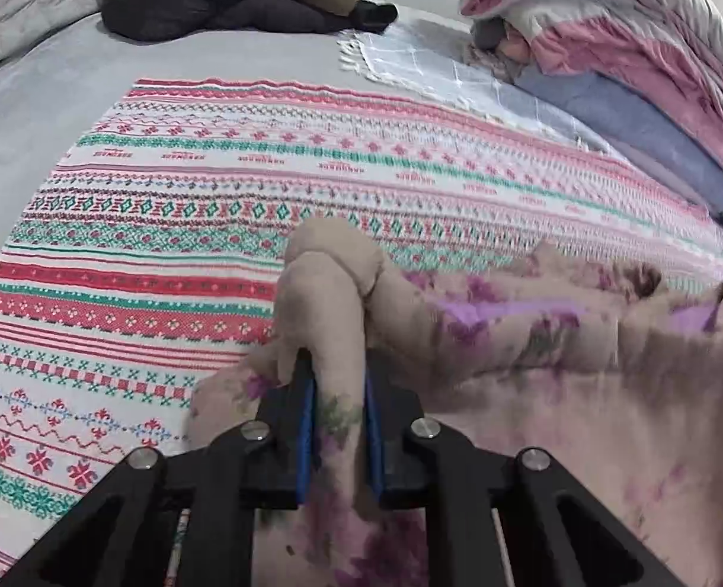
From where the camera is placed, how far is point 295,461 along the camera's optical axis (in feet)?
0.238

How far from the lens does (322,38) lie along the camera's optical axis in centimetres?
58.3

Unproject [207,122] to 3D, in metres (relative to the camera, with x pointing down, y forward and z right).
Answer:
(-0.187, 0.344, -0.168)

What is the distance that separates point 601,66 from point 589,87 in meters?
0.055

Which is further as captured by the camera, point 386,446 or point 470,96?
point 470,96

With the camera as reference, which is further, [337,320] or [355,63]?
[355,63]

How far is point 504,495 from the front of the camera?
68mm

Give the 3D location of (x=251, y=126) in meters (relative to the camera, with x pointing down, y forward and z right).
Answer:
(-0.179, 0.351, -0.117)

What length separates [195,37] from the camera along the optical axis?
507 millimetres

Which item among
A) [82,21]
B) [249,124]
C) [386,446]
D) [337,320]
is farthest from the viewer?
[82,21]

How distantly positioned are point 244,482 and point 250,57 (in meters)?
0.598

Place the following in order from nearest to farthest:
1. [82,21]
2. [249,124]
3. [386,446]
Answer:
[386,446], [249,124], [82,21]

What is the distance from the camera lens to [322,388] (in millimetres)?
100

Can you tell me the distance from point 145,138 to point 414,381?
34.6cm

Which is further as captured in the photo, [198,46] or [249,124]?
[198,46]

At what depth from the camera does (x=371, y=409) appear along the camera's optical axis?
3.68 inches

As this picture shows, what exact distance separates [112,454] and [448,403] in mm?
171

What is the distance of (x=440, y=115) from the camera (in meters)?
0.462

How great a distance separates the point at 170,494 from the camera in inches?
2.41

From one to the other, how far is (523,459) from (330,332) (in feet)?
0.209

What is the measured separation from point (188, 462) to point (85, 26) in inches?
39.09

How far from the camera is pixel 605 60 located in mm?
465

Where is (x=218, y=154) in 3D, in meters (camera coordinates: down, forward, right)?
(-0.130, 0.309, -0.134)
